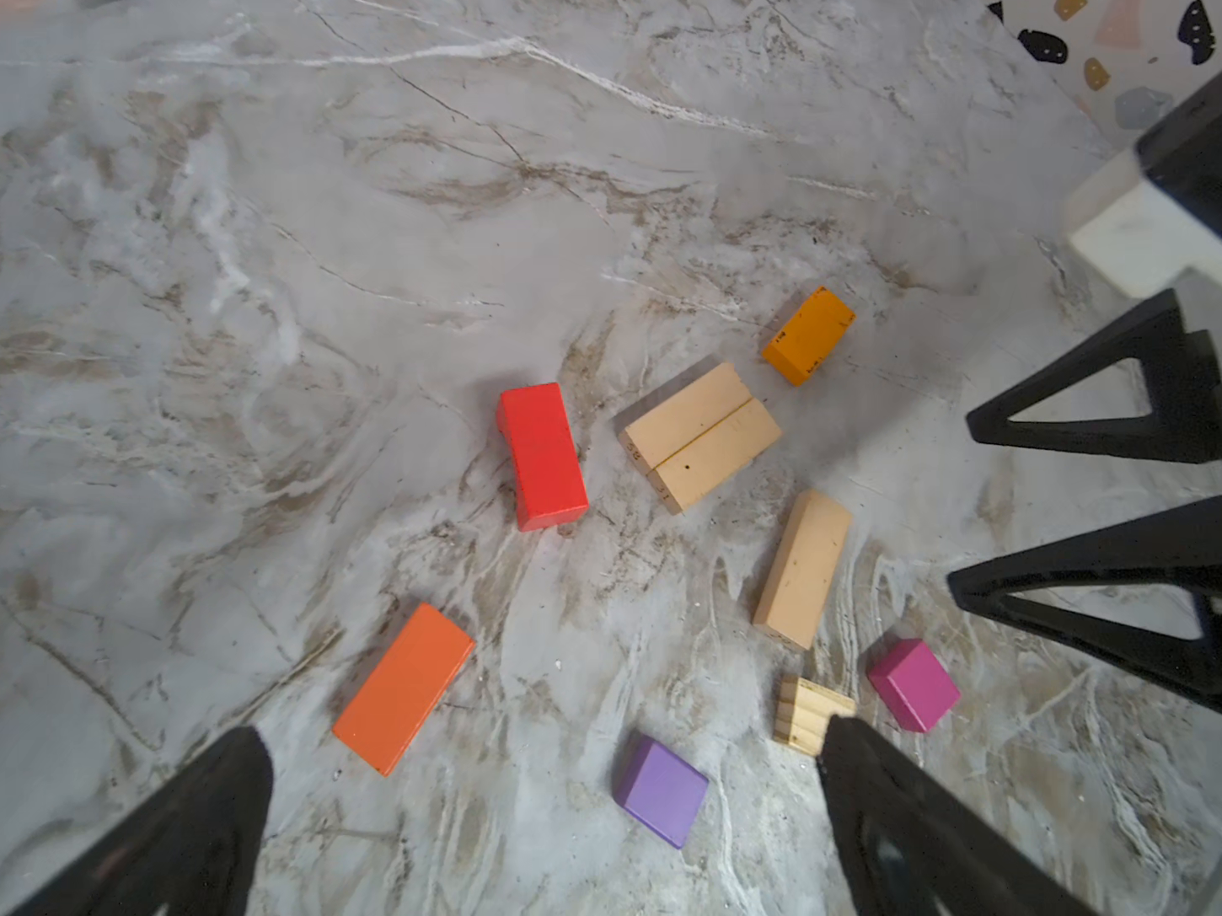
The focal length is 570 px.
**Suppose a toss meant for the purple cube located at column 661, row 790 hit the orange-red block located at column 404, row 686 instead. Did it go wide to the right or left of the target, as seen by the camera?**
left

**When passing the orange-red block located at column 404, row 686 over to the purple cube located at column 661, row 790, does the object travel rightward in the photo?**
yes

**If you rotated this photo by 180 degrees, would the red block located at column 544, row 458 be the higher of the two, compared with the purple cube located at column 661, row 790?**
no

